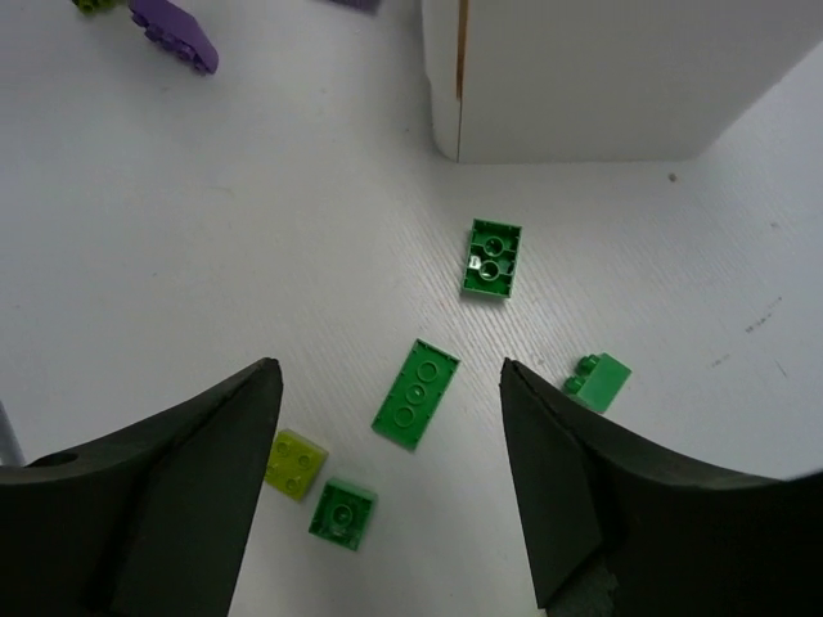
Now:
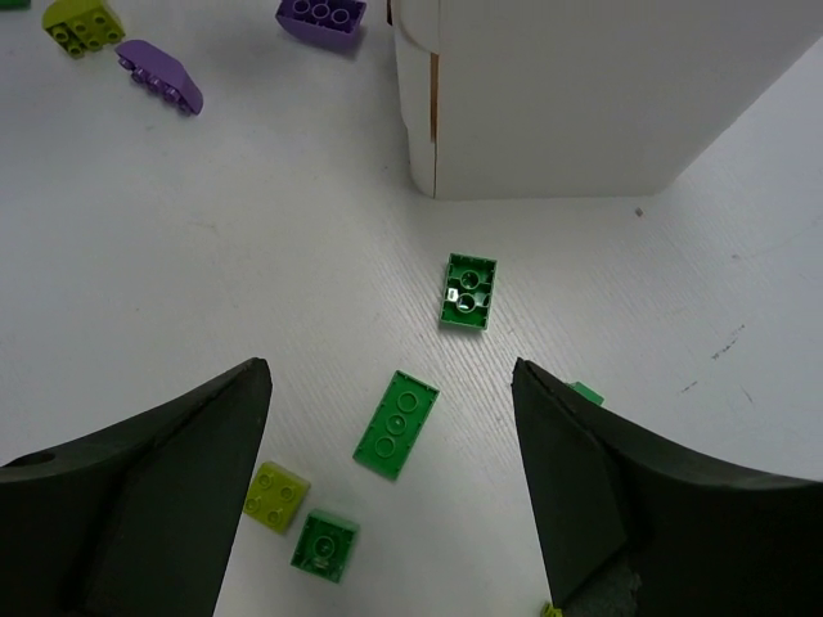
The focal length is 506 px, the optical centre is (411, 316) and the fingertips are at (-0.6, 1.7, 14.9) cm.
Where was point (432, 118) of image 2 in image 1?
[458, 75]
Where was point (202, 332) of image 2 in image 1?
[218, 299]
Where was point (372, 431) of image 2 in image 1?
[391, 400]
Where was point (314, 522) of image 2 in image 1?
[332, 490]
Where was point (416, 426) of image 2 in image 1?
[435, 395]
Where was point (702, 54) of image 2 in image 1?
out of view
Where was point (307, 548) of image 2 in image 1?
[325, 516]
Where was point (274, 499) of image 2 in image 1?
[292, 467]
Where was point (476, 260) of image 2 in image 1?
[500, 226]
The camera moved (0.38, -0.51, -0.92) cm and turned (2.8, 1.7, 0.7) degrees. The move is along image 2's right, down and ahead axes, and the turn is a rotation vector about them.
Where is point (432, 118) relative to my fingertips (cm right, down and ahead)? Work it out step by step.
Same point in image 1: (458, 75)
Lens distortion: small, but the shift is too small to rely on once the turn is undone
Depth by eye ≈ 27.6 cm
Right of the camera = (x - centre x) × depth / focal length = (432 - 411) × 27.6 / 506 = 1.1 cm
Down from the camera = (y - centre y) × depth / focal length = (118 - 316) × 27.6 / 506 = -10.8 cm
From the fingertips = (right, down, depth) - fingertips = (1.1, -10.8, 27.6) - (-0.6, 1.7, 14.9) = (1.7, -12.5, 12.7) cm
Between the fingers? no
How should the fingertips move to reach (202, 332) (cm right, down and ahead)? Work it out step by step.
Same point in image 1: (218, 299)
Lens distortion: small
Without the rotation = (218, 299) rotated by (-2.8, -1.7, -0.7) degrees = (201, 326)
Disparity in y = 326 - 332 = -6 px, too small to triangulate
Depth by eye ≈ 35.4 cm
Right of the camera ≈ -14.8 cm
Down from the camera ≈ 1.1 cm
From the fingertips = (right, down, depth) - fingertips = (-14.8, 1.1, 35.4) - (-0.6, 1.7, 14.9) = (-14.2, -0.6, 20.5) cm
Between the fingers? no
